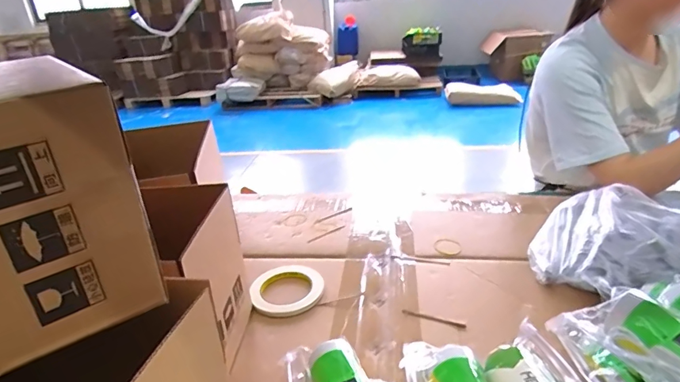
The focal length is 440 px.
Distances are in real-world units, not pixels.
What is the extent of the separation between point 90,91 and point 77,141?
33 millimetres

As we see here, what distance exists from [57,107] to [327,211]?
0.67 metres

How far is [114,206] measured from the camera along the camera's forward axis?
0.979 feet

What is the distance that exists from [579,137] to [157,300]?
0.87 metres

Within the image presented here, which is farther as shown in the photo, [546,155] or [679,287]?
[546,155]

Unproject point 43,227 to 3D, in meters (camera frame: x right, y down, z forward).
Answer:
(-0.187, 0.023, 0.279)

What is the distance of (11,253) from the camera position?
0.27 meters

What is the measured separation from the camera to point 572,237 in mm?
664

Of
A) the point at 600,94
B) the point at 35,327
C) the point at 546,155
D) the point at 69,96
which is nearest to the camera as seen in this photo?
the point at 69,96

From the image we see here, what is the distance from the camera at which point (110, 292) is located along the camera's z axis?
0.32 meters

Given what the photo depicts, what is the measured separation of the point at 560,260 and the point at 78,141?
2.023ft

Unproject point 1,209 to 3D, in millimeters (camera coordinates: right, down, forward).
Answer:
(-200, 11, 262)

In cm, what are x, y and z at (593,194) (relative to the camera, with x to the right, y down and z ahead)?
(41.5, 0.6, 72.6)

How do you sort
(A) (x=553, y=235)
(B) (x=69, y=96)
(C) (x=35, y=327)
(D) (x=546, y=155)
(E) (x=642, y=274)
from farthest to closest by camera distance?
1. (D) (x=546, y=155)
2. (A) (x=553, y=235)
3. (E) (x=642, y=274)
4. (C) (x=35, y=327)
5. (B) (x=69, y=96)

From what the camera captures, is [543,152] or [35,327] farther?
[543,152]

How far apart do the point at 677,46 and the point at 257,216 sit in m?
0.98

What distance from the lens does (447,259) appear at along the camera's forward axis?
726 millimetres

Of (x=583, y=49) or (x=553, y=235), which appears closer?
(x=553, y=235)

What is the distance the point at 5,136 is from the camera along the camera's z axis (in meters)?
0.25

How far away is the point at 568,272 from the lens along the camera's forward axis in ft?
2.02

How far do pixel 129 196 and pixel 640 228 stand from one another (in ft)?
2.10

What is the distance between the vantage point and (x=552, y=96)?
0.94 meters

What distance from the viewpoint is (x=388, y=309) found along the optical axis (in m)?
0.62
